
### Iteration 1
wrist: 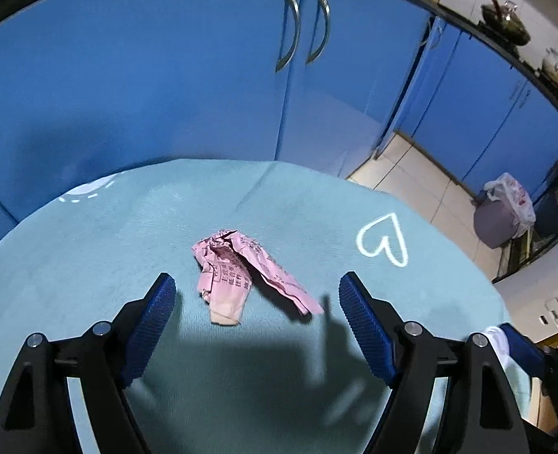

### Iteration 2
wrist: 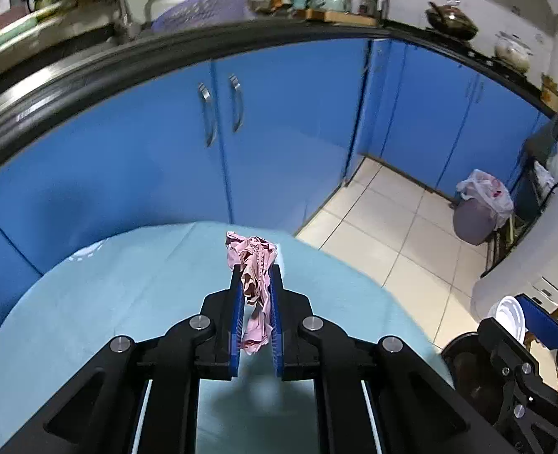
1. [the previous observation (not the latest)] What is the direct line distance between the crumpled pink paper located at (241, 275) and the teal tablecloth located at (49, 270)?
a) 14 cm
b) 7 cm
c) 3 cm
a
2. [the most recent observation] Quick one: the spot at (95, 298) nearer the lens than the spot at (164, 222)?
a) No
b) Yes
b
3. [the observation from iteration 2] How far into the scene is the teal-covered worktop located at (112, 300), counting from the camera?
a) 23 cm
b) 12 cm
a
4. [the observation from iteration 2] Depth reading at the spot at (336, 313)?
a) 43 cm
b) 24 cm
b
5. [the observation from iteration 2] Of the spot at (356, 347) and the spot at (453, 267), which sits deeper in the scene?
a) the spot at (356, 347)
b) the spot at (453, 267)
b
